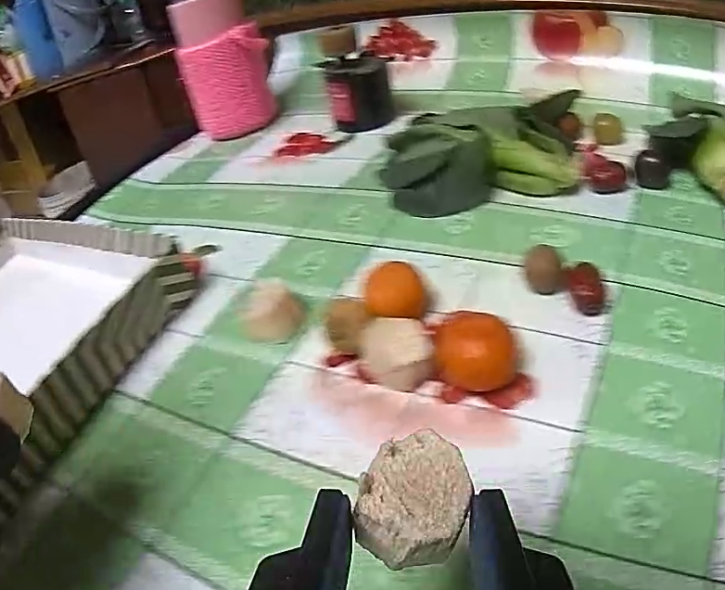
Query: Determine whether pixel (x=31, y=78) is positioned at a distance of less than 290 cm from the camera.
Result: yes
